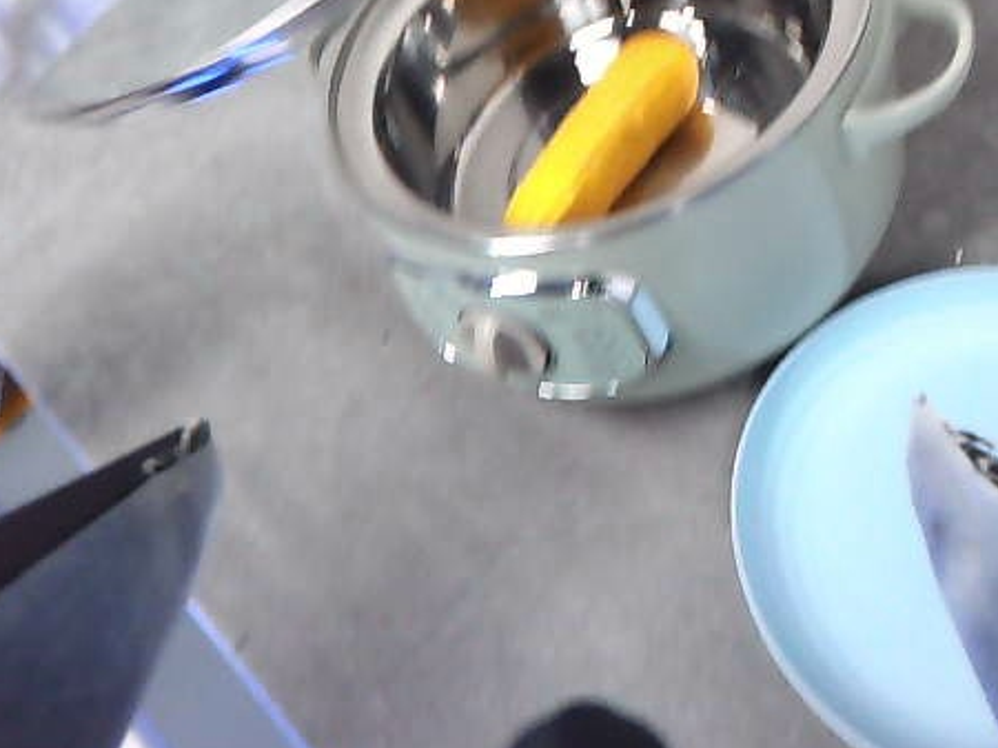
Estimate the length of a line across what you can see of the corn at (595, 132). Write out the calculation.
Physical size ≈ 4.1 cm
Edges: (570, 112), (641, 169)
Apparent size = √((641 - 570)² + (169 - 112)²) = 91 px
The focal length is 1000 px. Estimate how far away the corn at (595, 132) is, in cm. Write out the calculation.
Depth = focal length · physical size / apparent size = 1000 · 4.1 / 91 = 45.1 cm
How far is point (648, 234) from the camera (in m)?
0.358
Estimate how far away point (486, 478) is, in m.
0.472
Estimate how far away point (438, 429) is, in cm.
49.6
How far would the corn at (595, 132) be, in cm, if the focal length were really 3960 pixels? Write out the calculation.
Depth = focal length · physical size / apparent size = 3960 · 4.1 / 91 = 178.4 cm
